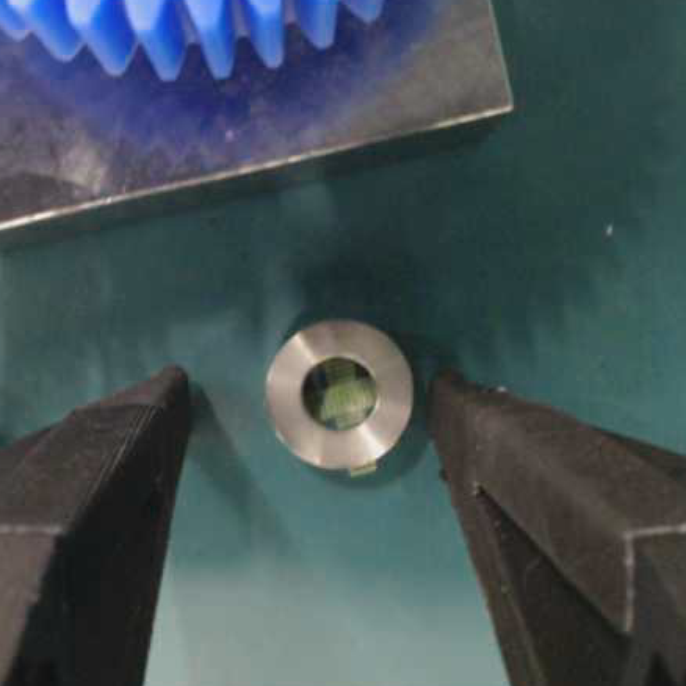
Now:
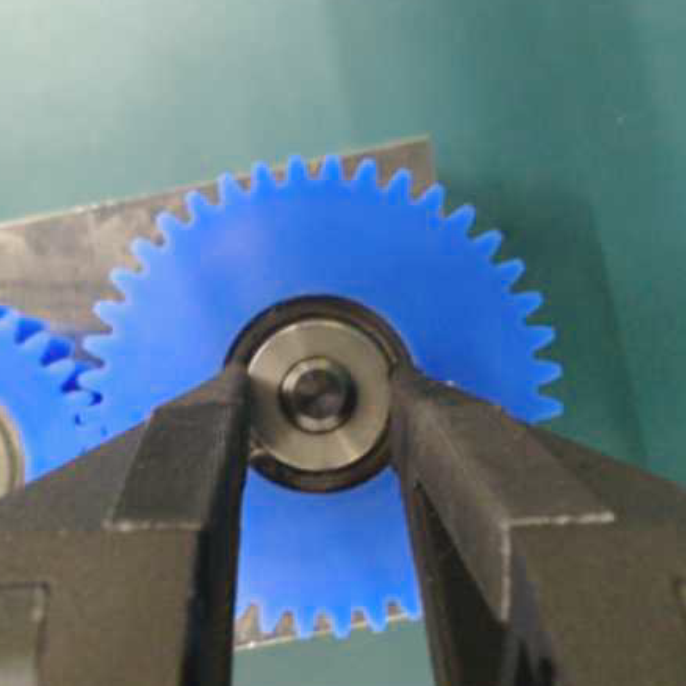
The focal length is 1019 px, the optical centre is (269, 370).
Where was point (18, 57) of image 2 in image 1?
out of view
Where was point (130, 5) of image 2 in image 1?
out of view
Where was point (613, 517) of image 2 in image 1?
on the gripper
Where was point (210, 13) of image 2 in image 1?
out of view
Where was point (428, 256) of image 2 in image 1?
out of view
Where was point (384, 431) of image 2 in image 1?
moved
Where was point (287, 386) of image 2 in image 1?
moved
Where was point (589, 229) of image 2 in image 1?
out of view
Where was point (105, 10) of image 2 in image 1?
out of view
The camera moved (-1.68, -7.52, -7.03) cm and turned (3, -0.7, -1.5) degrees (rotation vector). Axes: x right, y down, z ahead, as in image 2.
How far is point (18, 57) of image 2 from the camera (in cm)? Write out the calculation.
Same point in image 1: out of view, so can't triangulate
Depth ≈ 24.5 cm
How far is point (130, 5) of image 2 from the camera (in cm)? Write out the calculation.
Same point in image 1: out of view, so can't triangulate
Depth ≈ 24.5 cm
